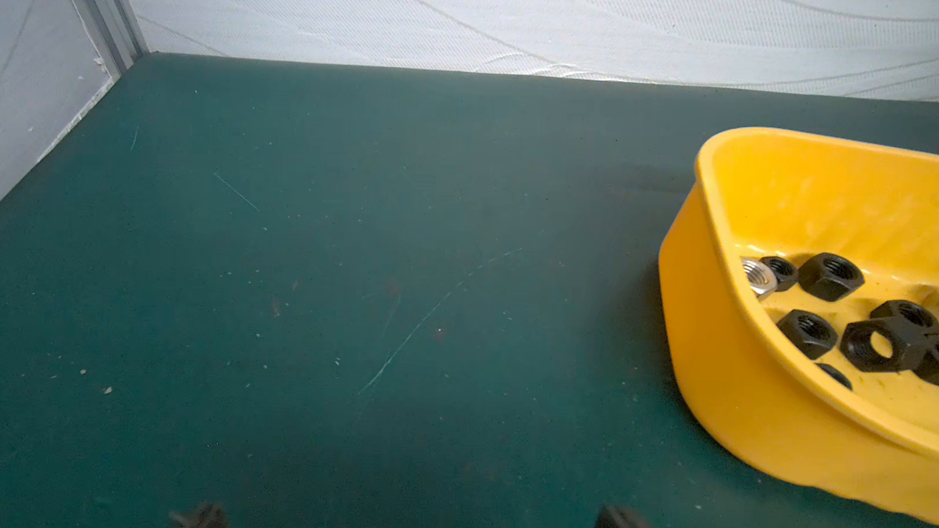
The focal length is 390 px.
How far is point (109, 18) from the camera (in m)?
0.34
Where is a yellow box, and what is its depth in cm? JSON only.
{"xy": [796, 195], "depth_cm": 21.4}
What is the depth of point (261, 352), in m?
0.19
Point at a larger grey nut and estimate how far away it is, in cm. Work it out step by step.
Location: (831, 277)
Edge pixels: (806, 291), (850, 262)
Size in the image = √((850 − 806)² + (291 − 262)²) = 53 px
Physical size ≈ 2.9 cm
Depth = focal length × physical size ÷ size in the image = 390 × 2.9 ÷ 53 = 21.3 cm
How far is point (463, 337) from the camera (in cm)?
19.9
